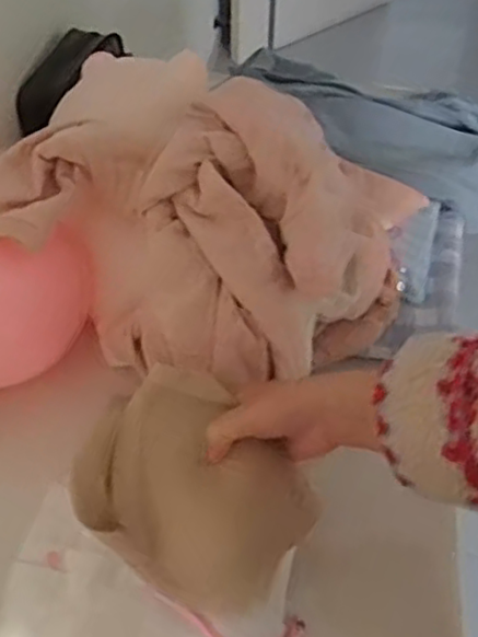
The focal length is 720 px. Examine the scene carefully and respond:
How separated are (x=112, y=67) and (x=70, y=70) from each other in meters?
0.21

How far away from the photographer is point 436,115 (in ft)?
3.14

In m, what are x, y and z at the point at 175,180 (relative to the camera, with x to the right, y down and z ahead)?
(-0.061, -0.133, 0.675)

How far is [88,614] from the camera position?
0.61 metres

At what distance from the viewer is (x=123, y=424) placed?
1.940 feet

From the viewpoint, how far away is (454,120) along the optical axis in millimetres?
959

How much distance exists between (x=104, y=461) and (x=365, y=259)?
0.36 meters

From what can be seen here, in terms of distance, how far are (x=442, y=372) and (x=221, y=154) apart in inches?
11.00

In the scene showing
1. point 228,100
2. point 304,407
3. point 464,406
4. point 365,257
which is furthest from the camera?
point 365,257

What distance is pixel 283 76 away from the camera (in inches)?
40.45

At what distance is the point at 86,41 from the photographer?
3.492 feet

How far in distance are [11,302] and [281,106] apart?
33.4 cm

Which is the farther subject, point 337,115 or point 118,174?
point 337,115

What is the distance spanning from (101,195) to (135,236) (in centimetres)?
5.7

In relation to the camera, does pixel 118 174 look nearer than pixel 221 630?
No

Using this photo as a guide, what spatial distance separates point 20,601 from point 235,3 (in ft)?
7.69

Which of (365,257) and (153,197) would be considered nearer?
(153,197)

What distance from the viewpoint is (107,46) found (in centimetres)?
108.2

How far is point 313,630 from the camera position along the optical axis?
86.2 cm

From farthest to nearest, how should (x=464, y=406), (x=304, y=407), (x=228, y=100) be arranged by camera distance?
(x=228, y=100) > (x=304, y=407) > (x=464, y=406)

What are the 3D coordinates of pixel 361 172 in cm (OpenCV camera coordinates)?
(14.3, -17.2, 83.5)

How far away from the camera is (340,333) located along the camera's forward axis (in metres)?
0.79

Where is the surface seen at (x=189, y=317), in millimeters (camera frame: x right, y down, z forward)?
(-46, -2, 664)
